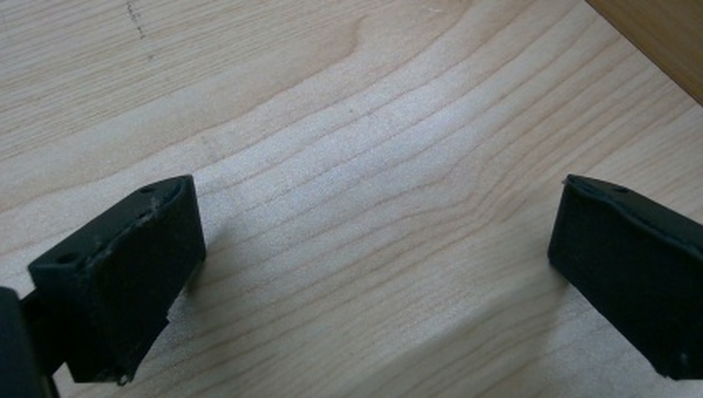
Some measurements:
When you look at this photo, can you tell me which of the two, point column 244, row 287 or point column 282, row 24, is positioned farther away from the camera that took it? Tell me briefly.
Answer: Looks like point column 282, row 24.
Guess how far point column 606, row 196 is from the lens. (in centimetres) Tell me briefly.
Answer: 7.1 centimetres, roughly.
From this vantage point, how far off is point column 471, row 352 (centimetres)? Tell me briefly.
Answer: The depth is 8.5 centimetres.
the depth at point column 332, row 155 (centimetres)? Tell me briefly.
Answer: About 10.4 centimetres from the camera.
what is distance between point column 332, row 155 and point column 244, row 287
(in centimetres) Tell me briefly.
Answer: Close to 4.4 centimetres.
